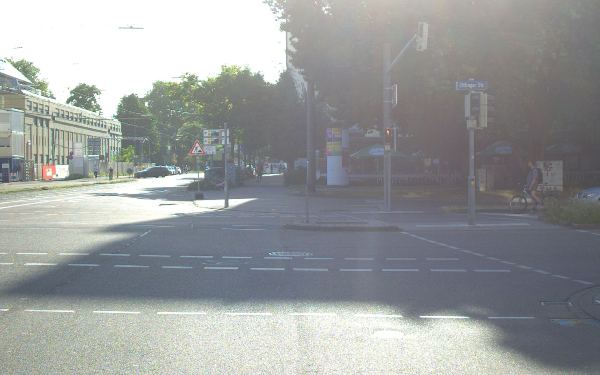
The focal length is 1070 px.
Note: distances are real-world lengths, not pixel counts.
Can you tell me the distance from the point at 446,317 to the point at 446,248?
853cm

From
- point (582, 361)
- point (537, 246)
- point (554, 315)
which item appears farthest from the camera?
point (537, 246)

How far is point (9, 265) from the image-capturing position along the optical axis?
53.5 feet

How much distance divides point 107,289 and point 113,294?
66cm

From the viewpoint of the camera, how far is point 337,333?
1028 centimetres

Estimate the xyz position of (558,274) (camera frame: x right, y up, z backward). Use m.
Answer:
(3.93, -1.36, -16.15)

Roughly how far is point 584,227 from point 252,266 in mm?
10269

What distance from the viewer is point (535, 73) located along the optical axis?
4297cm

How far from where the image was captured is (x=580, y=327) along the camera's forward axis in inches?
435

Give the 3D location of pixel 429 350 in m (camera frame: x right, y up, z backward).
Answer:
(1.17, -1.48, -9.54)

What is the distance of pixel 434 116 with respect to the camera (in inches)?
1864

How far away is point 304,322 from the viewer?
1108cm

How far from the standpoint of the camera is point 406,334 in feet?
34.2

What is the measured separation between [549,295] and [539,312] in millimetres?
1655

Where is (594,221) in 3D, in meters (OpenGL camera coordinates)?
(6.75, -0.84, -24.42)

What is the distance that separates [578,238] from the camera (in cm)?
2229

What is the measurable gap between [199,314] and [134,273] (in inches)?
171

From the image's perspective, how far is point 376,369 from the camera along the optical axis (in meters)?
8.49

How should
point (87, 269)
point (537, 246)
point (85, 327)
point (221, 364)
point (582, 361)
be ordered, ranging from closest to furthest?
point (221, 364) → point (582, 361) → point (85, 327) → point (87, 269) → point (537, 246)

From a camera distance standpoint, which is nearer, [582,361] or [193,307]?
[582,361]

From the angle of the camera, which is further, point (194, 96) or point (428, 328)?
point (194, 96)

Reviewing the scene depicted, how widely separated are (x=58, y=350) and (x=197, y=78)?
232 feet

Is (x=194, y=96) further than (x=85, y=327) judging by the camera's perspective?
Yes
